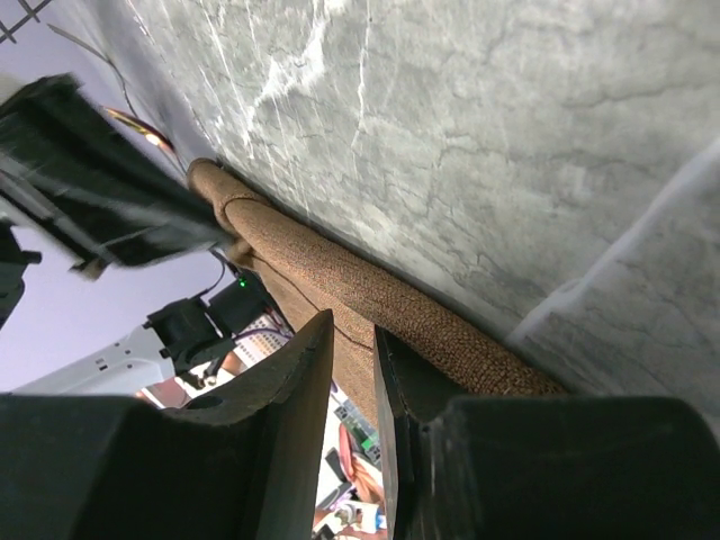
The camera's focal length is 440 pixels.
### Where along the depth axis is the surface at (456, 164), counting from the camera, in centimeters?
6.6

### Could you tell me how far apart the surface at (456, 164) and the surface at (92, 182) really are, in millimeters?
230

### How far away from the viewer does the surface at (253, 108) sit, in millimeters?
129

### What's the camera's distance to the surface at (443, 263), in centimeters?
9.2

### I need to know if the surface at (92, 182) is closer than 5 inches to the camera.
No

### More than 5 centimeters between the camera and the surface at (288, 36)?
Yes

